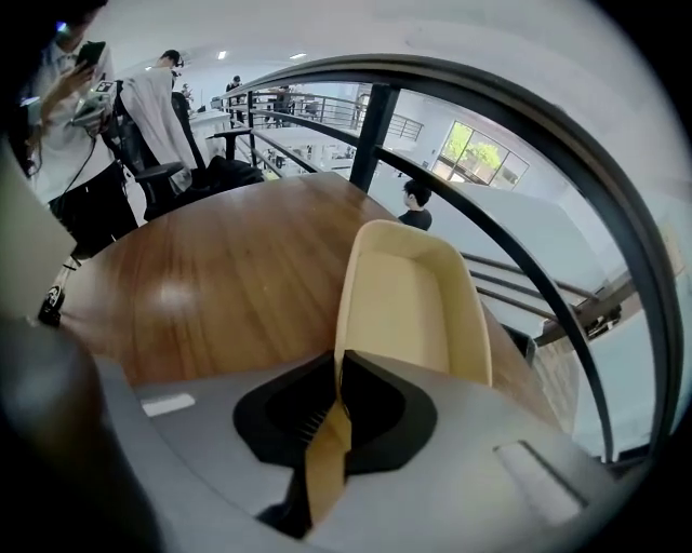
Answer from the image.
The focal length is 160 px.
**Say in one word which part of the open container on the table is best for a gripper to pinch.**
Rim

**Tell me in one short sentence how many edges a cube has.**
A cube has twelve edges.

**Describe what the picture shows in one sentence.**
A gripper holds the edge of a pale yellow tray over a brown wooden table beside a dark railing, with people and an office chair in the background.

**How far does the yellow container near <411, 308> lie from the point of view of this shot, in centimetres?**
15.2cm

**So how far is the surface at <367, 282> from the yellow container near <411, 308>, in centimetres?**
5.1cm

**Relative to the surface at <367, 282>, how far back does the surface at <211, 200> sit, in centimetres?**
5.1cm

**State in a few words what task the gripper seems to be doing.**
Gripping a container by its edge

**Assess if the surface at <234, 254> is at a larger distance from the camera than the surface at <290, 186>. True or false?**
false

